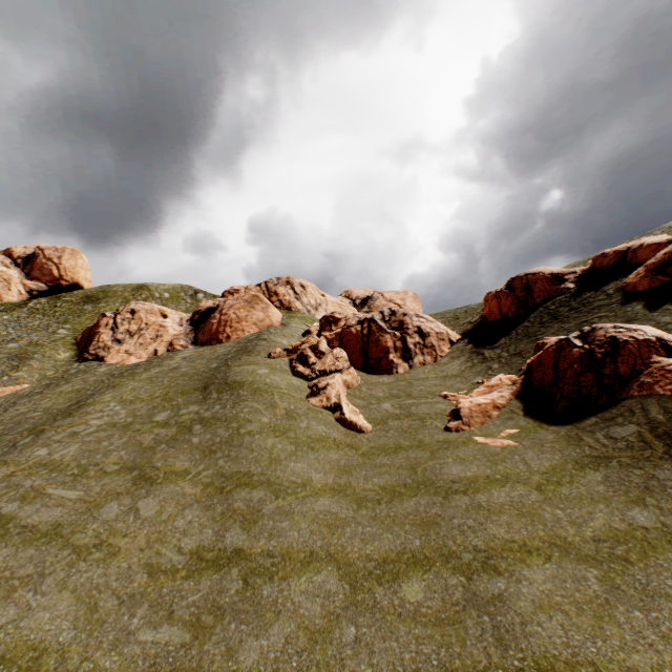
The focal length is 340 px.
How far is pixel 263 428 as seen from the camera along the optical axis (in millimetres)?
16641

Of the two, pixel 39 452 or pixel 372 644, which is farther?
pixel 39 452

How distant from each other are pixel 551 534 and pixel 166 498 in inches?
510

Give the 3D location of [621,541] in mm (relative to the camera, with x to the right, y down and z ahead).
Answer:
(7271, 5236, 8570)

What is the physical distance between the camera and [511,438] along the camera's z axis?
47.0ft

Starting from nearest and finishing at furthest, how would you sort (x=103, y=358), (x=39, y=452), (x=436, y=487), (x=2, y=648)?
(x=2, y=648), (x=436, y=487), (x=39, y=452), (x=103, y=358)

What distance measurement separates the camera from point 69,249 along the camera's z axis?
61.3 metres

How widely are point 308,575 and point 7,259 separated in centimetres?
7640

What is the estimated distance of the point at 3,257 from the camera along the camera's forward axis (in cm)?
5788

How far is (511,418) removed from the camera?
15.8 meters

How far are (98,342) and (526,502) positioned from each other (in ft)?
131

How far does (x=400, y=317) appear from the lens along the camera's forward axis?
98.0ft

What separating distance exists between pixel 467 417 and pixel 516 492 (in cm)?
539

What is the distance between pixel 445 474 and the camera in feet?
42.2

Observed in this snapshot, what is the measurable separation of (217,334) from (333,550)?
26.3m

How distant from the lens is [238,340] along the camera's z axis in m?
31.3

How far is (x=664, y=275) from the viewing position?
1809 cm

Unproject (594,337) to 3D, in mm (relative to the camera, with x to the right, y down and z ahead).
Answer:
(11988, 73, 15562)

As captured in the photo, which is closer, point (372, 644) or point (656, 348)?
point (372, 644)

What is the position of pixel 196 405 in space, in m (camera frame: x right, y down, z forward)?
(-7.87, 3.95, 19.00)

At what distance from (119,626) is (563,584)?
11029 millimetres

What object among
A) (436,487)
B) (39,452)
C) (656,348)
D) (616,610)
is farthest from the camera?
(39,452)

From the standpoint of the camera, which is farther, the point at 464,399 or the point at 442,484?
the point at 464,399
